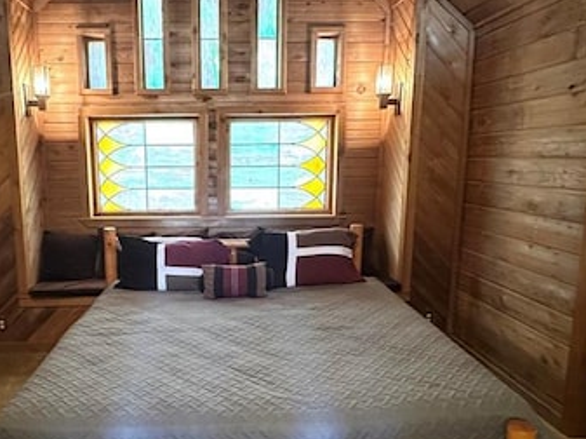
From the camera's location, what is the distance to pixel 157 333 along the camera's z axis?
7.48 ft

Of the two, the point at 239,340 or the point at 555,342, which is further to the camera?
the point at 555,342

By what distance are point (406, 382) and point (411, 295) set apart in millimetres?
1947

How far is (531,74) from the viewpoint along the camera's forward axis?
298 cm

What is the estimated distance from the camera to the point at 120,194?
3.78 m

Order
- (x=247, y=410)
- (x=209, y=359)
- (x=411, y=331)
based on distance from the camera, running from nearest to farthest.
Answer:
1. (x=247, y=410)
2. (x=209, y=359)
3. (x=411, y=331)

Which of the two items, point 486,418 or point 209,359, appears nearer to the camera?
point 486,418

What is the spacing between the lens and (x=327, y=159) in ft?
13.3

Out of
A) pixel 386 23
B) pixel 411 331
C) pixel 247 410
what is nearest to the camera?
pixel 247 410

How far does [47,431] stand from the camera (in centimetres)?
142

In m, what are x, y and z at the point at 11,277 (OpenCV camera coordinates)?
(-2.07, 0.43, 3.24)

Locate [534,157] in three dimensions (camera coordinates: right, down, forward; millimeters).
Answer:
(1308, -335, 2945)

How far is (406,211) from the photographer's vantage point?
371cm

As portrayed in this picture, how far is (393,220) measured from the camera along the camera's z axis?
386cm

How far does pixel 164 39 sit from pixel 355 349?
272 cm

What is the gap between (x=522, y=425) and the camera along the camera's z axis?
1.58 meters

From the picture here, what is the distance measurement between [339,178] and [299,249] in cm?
88

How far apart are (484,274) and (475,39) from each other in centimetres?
155

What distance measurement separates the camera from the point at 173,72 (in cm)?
365

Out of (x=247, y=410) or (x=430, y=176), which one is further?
(x=430, y=176)

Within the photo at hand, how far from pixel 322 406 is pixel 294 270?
1.66 m

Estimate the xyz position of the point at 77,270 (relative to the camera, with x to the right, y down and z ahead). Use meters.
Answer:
(-1.69, 0.40, 3.52)

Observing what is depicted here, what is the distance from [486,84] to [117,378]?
2890 mm
